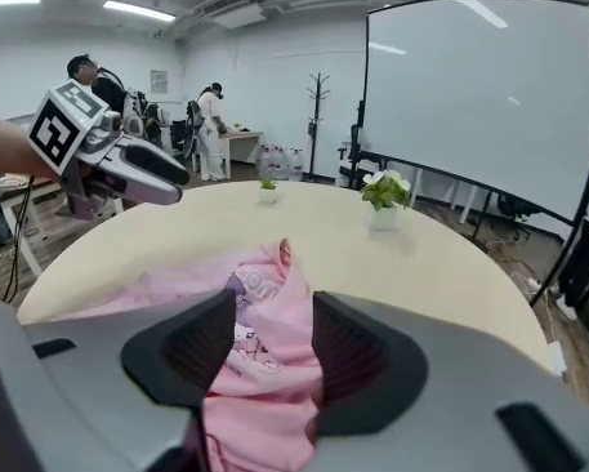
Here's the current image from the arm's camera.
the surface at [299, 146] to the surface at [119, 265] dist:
325 cm
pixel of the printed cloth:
[266, 369]
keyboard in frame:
no
